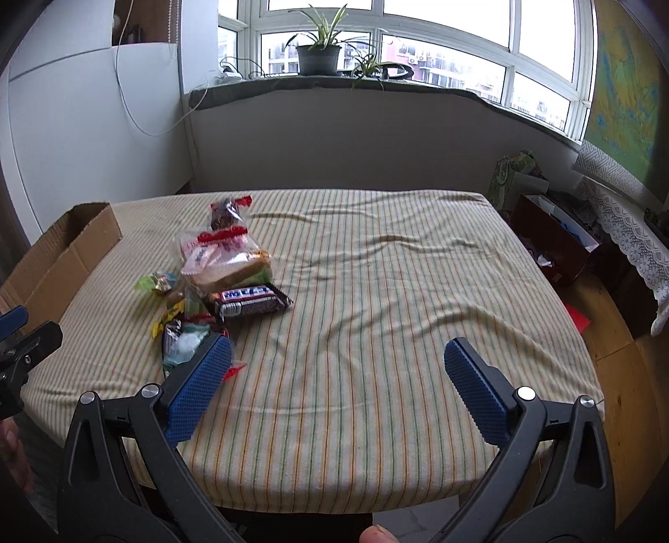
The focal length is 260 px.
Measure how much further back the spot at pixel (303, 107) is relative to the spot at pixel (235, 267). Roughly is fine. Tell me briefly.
About 430mm further away.
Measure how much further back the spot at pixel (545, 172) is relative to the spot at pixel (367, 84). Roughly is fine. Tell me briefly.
About 114mm further away.
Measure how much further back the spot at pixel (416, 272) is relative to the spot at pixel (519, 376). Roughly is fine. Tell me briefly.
About 103mm further away.
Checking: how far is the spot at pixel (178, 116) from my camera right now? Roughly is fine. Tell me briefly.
Roughly 627mm.
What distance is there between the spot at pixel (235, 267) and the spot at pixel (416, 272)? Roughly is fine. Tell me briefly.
189mm
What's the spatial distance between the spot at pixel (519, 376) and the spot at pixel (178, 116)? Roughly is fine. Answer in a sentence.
They're about 1011mm apart.
